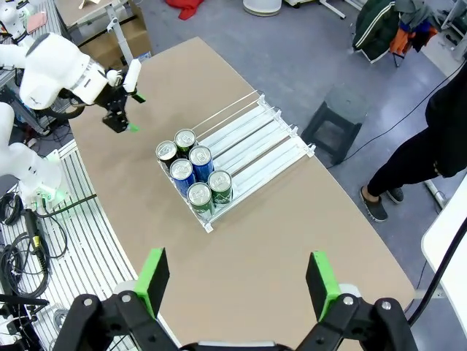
To grasp the black can located at (166, 150), the gripper must open about 48 mm.
Going straight from the rack located at (257, 146) to the black can located at (166, 150) covers 269 mm.
